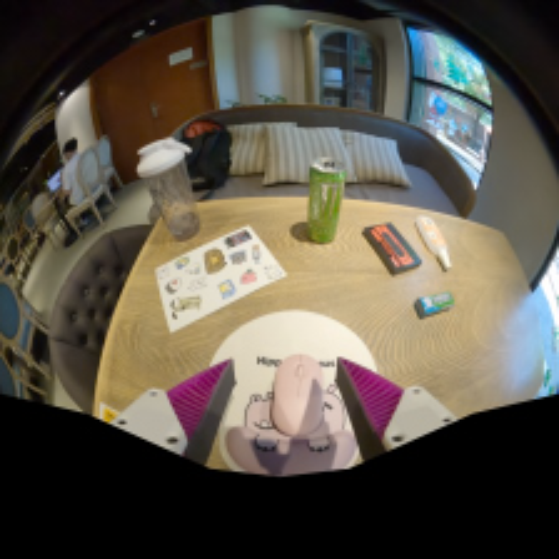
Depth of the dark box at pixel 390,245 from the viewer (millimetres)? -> 378 mm from the camera.
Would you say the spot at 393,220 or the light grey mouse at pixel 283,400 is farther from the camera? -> The spot at 393,220 sits farther back.
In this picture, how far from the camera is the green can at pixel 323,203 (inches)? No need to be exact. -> Roughly 13 in.
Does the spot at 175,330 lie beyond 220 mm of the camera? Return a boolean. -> True
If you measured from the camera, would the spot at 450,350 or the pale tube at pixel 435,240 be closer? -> The nearer one is the spot at 450,350.
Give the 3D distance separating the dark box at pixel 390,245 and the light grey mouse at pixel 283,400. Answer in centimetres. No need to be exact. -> 33 cm
